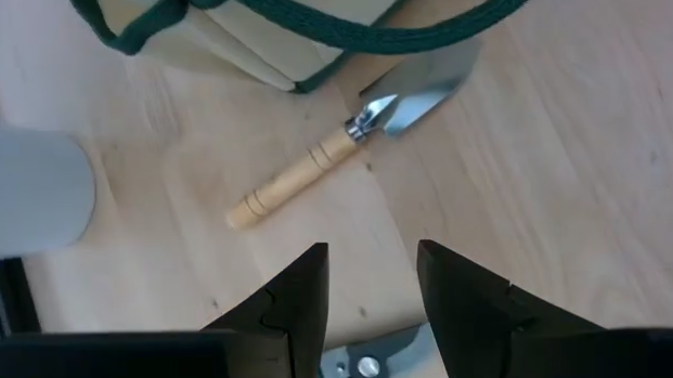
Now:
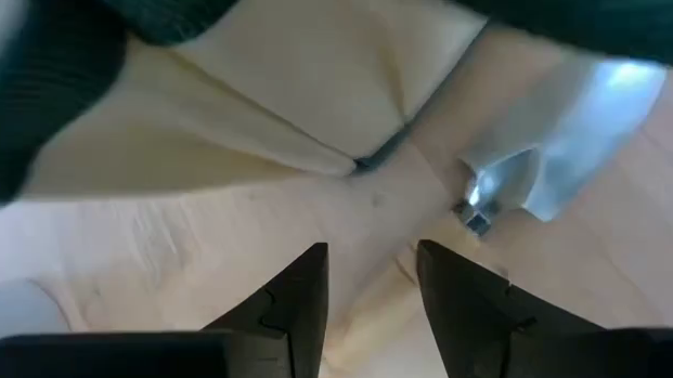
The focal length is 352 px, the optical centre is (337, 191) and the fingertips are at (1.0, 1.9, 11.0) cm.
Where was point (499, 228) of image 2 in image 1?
[369, 138]
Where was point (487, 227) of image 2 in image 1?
[360, 136]
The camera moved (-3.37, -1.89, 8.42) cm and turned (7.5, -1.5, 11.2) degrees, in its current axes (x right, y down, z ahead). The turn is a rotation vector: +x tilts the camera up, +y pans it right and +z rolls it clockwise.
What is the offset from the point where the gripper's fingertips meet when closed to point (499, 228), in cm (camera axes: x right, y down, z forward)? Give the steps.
In image 1: (369, 138)
Lens distortion: small
Without the rotation = (369, 138) rotated by (-7.5, 1.5, -11.2) degrees = (371, 178)
Disparity in x = 371 - 499 = -128 px
Pixels from centre = 371 - 337 = 34 px
Depth = (focal length × move right - pixels from centre × move ahead) / disparity = (352 × (-3.37) - 34 × 8.42) / (-128) = (-1186.24 - 286.28) / (-128) = -1472.52 / (-128) = 11.5 cm
Right of the camera = (x - centre x) × depth / focal length = (499 - 337) × 11.5 / 352 = 5.3 cm
Down from the camera = (y - centre y) × depth / focal length = (228 - 191) × 11.5 / 352 = 1.2 cm
From the fingertips = (right, down, depth) - fingertips = (5.3, 1.2, 11.5) - (1.0, 1.9, 11.0) = (4.3, -0.7, 0.5) cm
Between the fingers? maybe
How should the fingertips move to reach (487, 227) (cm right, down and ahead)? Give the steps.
In image 1: (360, 136)
Lens distortion: small
Without the rotation = (360, 136) rotated by (-7.5, 1.5, -11.2) degrees = (362, 178)
Disparity in x = 362 - 487 = -125 px
Pixels from centre = 362 - 337 = 25 px
Depth = (focal length × move right - pixels from centre × move ahead) / disparity = (352 × (-3.37) - 25 × 8.42) / (-125) = (-1186.24 - 210.5) / (-125) = -1396.74 / (-125) = 11.2 cm
Right of the camera = (x - centre x) × depth / focal length = (487 - 337) × 11.2 / 352 = 4.8 cm
Down from the camera = (y - centre y) × depth / focal length = (227 - 191) × 11.2 / 352 = 1.1 cm
From the fingertips = (right, down, depth) - fingertips = (4.8, 1.1, 11.2) - (1.0, 1.9, 11.0) = (3.8, -0.8, 0.2) cm
Between the fingers? maybe
